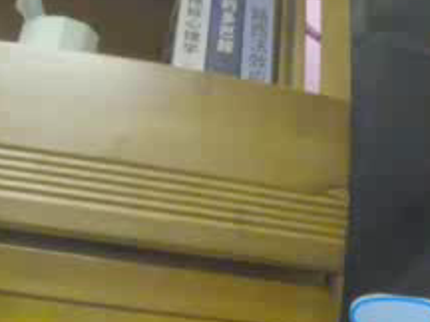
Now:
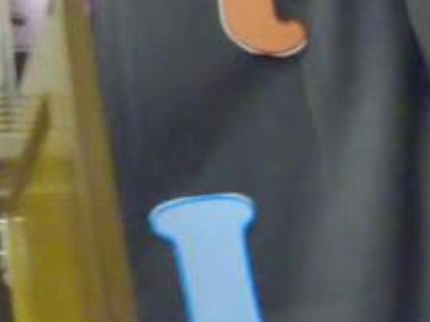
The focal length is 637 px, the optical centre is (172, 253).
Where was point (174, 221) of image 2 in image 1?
[371, 316]
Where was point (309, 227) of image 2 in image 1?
out of view
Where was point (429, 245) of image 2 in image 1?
out of view
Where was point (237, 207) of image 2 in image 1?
out of view
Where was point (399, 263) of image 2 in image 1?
out of view
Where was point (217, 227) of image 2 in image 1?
out of view
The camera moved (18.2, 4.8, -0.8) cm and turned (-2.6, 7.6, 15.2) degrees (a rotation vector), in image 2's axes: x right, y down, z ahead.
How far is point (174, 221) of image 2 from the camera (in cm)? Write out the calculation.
In image 1: (371, 316)
Lens distortion: too large to triangulate
Estimated depth: about 94.8 cm
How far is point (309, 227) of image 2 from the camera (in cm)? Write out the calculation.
In image 1: out of view, so can't triangulate
Estimated depth: about 99.8 cm
